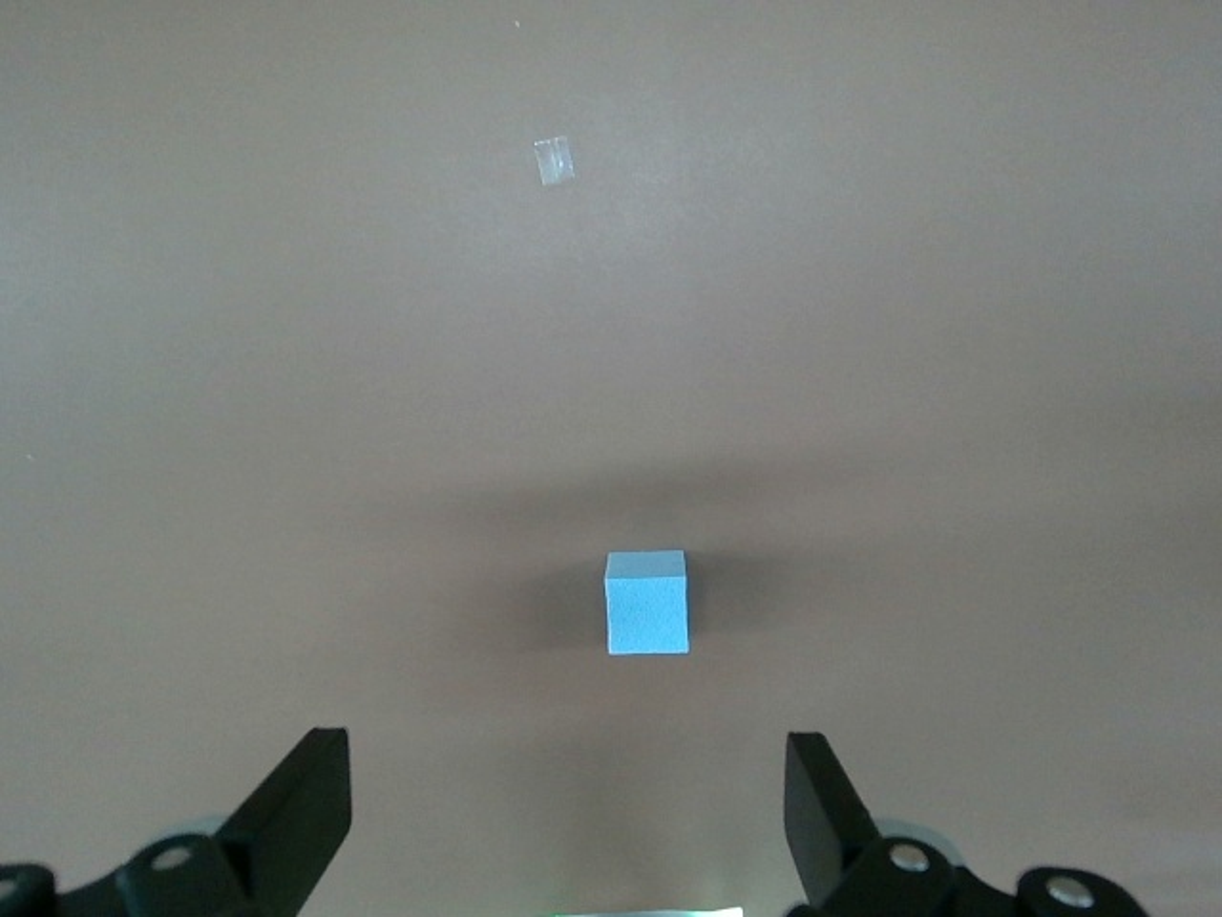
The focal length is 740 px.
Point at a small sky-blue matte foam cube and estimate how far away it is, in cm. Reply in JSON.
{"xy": [646, 581], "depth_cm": 53.2}
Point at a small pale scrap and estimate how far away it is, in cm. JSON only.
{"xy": [554, 153], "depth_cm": 52.8}
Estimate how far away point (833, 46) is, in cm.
50.8
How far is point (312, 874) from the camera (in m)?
0.131
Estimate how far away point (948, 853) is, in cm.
64.6
